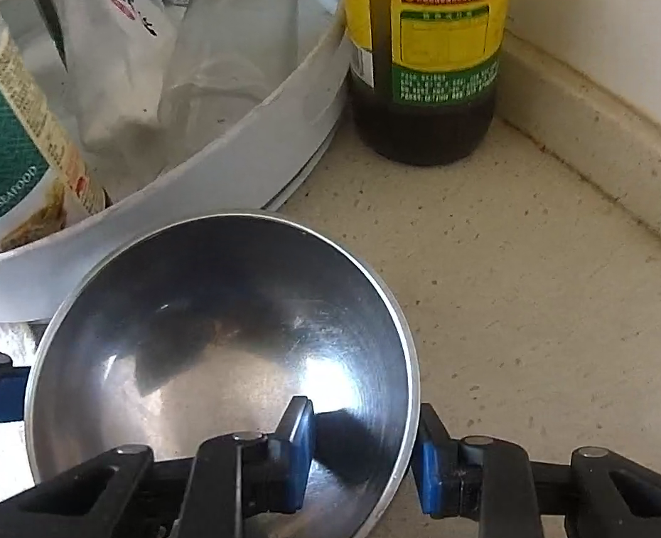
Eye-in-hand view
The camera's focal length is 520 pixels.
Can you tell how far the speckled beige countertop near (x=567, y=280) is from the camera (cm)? 19.5 cm
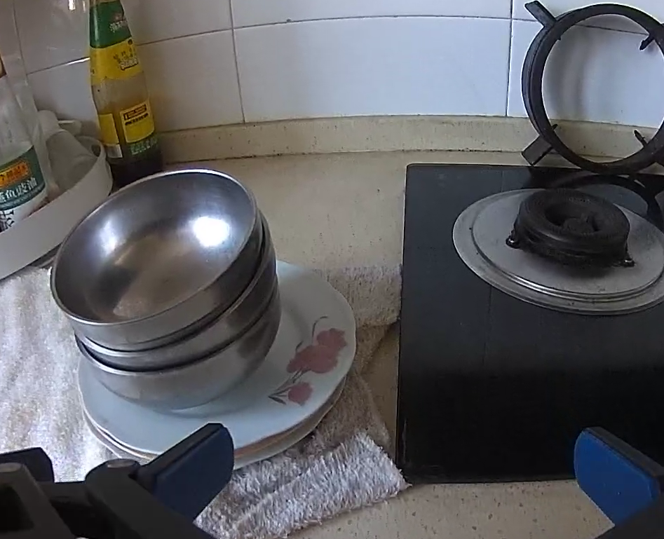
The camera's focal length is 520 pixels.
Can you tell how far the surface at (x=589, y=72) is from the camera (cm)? 52.0 cm
